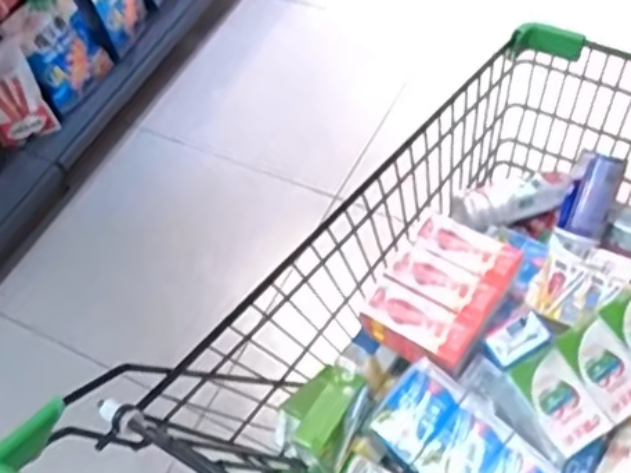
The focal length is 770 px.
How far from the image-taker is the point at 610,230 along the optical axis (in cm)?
113.3

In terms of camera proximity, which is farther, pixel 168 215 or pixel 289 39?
pixel 289 39

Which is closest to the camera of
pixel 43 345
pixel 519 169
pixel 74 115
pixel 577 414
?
pixel 577 414

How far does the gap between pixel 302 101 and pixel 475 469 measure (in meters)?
1.384

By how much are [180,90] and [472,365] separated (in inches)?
60.19

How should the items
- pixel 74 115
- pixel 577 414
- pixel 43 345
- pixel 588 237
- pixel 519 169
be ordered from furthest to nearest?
1. pixel 74 115
2. pixel 43 345
3. pixel 519 169
4. pixel 588 237
5. pixel 577 414

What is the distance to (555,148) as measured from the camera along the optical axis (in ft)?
3.827

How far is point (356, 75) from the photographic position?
205.9 centimetres

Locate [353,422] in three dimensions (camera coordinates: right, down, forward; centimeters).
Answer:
(4.5, 21.9, 90.7)

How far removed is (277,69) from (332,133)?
8.91 inches

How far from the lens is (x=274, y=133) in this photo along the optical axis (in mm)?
2065

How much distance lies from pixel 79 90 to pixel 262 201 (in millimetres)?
573

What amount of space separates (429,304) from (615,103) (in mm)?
404

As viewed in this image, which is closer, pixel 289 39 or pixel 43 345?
pixel 43 345

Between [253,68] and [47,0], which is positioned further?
[253,68]

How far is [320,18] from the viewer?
6.698 ft

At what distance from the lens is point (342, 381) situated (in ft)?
2.991

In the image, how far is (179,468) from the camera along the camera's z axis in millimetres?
1484

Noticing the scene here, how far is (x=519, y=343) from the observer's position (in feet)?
2.775

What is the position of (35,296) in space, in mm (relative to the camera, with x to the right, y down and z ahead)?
(-642, 138, 1740)

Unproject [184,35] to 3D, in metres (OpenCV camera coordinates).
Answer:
(-0.374, -0.576, 2.188)

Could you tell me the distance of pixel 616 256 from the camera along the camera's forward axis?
1.081 meters

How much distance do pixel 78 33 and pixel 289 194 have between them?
693 millimetres
